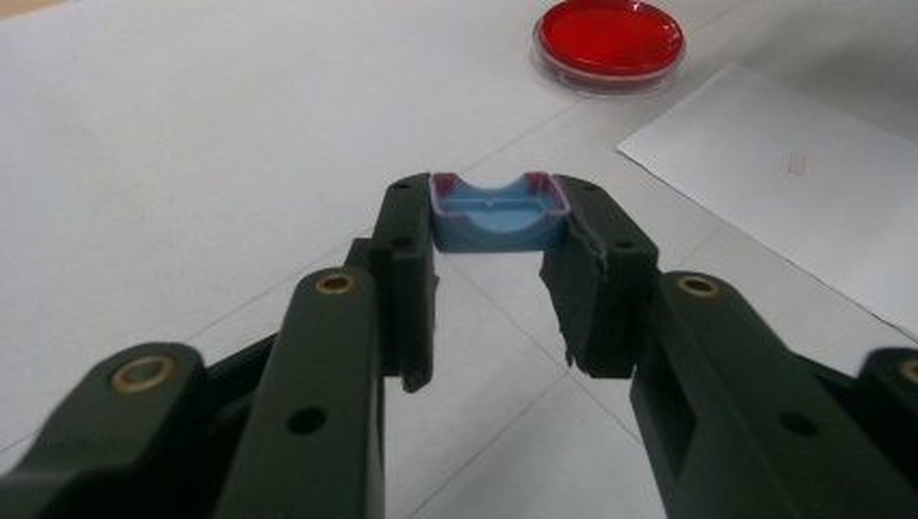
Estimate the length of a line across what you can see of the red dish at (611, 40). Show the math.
Actual span ≈ 7.5 cm
Edge pixels: (538, 44), (683, 44)
Span in pixels = 683 − 538 = 145 px
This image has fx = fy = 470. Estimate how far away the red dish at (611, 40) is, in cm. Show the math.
Depth = focal length × actual span / span in pixels = 470 × 7.5 / 145 = 24.3 cm
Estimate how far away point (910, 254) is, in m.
0.18
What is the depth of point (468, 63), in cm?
25.6
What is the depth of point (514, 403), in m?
0.14
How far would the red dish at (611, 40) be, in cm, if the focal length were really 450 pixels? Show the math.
Depth = focal length × actual span / span in pixels = 450 × 7.5 / 145 = 23.3 cm
